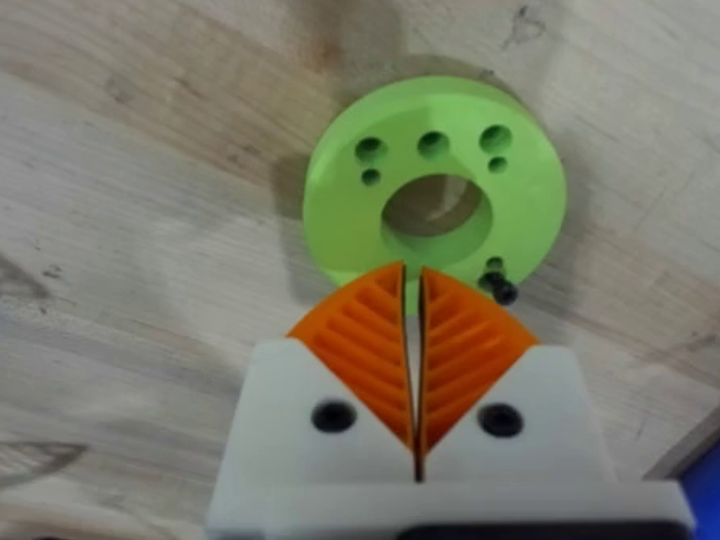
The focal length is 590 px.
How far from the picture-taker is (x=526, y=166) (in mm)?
185

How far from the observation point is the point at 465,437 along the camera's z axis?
110 mm

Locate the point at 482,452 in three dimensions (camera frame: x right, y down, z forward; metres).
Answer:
(0.023, 0.034, 0.108)

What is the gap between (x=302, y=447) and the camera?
11.1cm

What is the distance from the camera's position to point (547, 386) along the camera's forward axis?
11.9 centimetres

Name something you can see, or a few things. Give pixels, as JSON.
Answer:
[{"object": "ring", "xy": [362, 184]}, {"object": "small black screw", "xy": [500, 283]}]

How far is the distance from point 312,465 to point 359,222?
0.332 ft

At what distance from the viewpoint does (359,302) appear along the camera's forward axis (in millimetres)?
158

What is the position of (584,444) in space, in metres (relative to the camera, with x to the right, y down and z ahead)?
(0.042, 0.033, 0.108)

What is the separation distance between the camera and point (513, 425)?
112 mm

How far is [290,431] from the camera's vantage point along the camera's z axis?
114mm

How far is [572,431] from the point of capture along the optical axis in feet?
0.361
